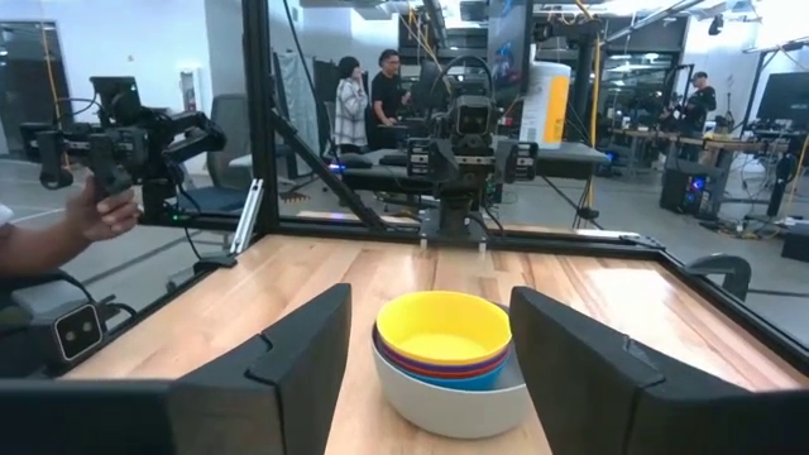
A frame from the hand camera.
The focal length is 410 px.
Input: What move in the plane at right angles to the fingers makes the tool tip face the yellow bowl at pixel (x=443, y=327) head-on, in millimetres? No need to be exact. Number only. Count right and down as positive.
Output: [29, 179]
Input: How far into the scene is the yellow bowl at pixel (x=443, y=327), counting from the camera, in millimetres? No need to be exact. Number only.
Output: 408
